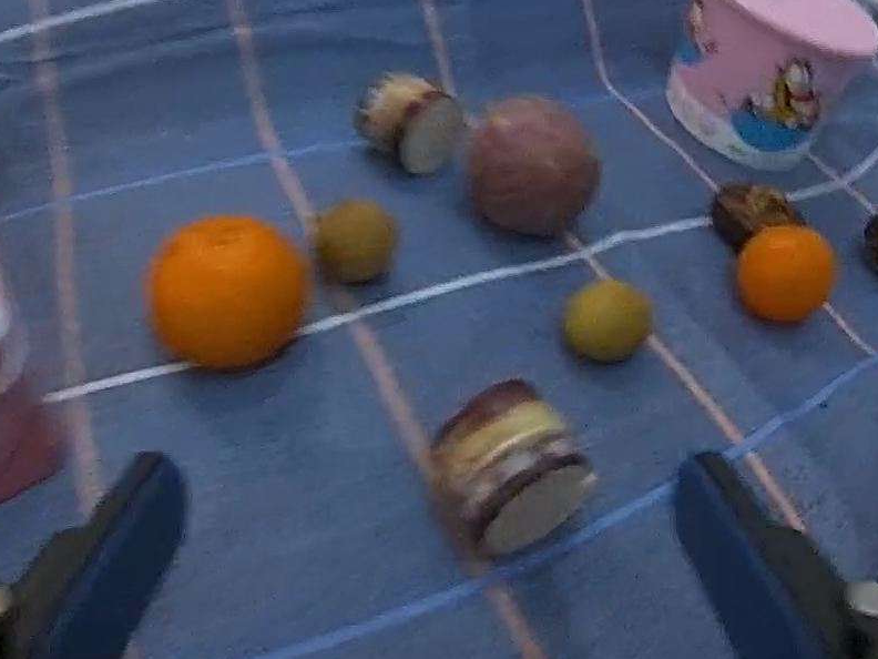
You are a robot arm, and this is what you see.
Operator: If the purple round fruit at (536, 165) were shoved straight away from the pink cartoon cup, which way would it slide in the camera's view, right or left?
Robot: left
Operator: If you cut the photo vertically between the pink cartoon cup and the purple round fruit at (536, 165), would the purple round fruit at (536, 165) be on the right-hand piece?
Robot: no
